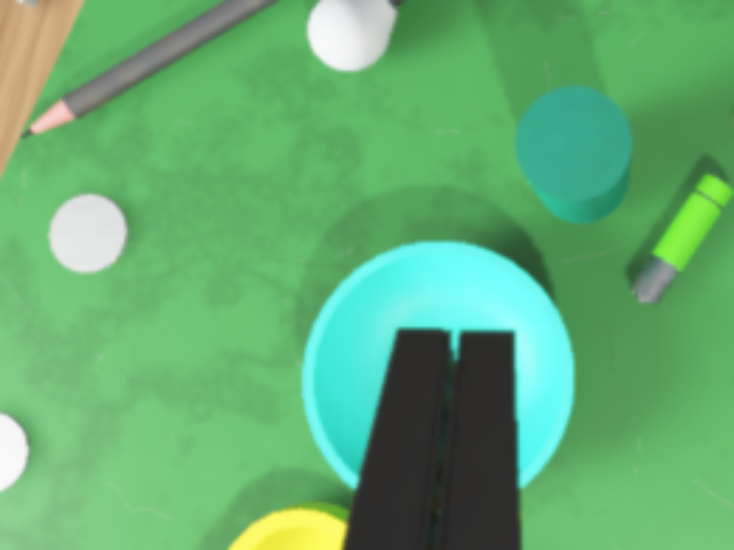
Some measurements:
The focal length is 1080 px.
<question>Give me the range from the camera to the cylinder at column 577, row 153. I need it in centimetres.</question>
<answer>It's 27.3 centimetres away.</answer>
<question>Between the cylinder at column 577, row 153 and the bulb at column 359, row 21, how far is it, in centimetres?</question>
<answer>About 9.6 centimetres apart.</answer>
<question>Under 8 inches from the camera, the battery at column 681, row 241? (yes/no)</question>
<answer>no</answer>
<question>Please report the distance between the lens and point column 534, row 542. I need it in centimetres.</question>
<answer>Point column 534, row 542 sits about 34.1 centimetres away.</answer>
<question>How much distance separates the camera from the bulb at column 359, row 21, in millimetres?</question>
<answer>Maybe 336 millimetres.</answer>
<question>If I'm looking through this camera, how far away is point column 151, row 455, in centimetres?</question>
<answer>Looks like 37.1 centimetres.</answer>
